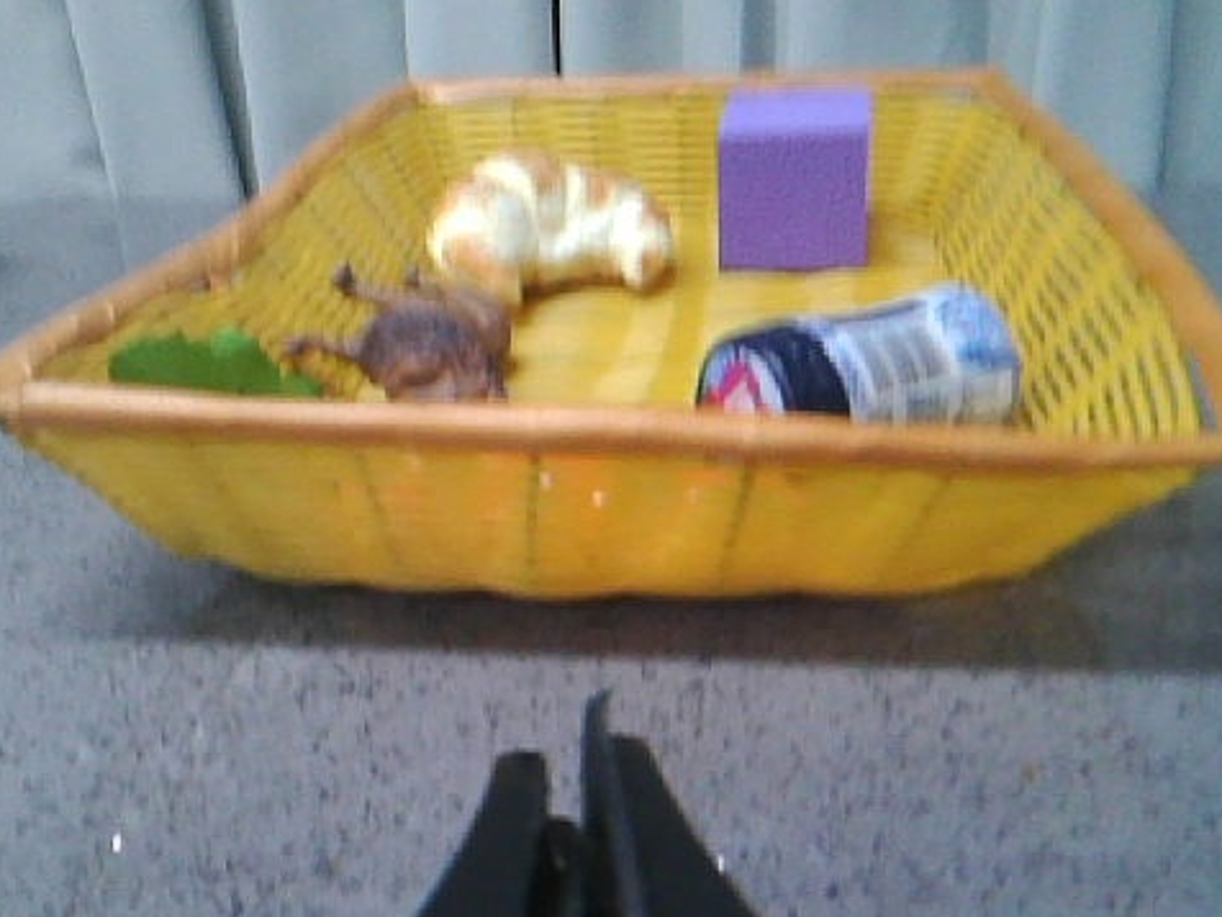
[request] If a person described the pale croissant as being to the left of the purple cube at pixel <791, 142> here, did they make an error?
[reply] no
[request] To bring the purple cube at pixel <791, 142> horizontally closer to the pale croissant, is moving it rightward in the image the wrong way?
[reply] yes
